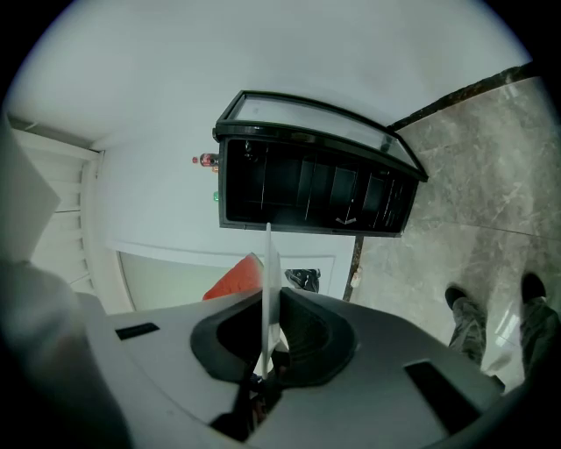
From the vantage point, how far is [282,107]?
1.751 ft

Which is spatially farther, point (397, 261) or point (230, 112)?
point (397, 261)

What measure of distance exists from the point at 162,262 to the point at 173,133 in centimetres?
102.1

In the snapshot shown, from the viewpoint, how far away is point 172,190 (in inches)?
30.96

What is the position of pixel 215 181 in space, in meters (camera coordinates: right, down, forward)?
(-0.435, -0.280, 0.812)

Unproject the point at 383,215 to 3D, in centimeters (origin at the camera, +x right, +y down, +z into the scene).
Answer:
(72.0, -6.0, 78.9)

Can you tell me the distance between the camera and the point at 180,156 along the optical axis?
733mm

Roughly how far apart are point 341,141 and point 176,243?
48.20 inches

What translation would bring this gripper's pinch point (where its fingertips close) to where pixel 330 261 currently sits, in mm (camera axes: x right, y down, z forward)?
(437, 269, 960)

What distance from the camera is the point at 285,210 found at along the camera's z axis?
2.376ft

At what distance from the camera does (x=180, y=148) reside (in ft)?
2.357

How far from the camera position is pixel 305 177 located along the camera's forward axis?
2.584ft

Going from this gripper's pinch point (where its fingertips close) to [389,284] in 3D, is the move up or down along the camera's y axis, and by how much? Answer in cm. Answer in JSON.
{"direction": "down", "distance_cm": 38.7}

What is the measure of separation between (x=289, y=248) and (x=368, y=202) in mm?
655

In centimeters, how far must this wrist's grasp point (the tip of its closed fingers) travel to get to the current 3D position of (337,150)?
56.0

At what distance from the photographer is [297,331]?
8.5cm

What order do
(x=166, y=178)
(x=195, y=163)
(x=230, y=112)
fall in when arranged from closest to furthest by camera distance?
(x=230, y=112) < (x=195, y=163) < (x=166, y=178)

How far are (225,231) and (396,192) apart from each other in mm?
1214

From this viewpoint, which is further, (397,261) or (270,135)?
(397,261)

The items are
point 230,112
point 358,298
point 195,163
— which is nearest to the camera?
point 230,112

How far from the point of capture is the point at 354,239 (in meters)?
1.071

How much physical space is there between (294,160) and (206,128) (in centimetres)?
63.5

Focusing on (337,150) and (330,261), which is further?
(330,261)

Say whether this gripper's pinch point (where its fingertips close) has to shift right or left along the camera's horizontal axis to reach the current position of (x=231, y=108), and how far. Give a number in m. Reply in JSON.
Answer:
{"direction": "left", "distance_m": 0.188}

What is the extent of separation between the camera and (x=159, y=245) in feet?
2.826

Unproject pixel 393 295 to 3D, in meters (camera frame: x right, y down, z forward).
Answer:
(0.795, 0.508, 0.698)

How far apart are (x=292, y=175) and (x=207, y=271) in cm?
95.2
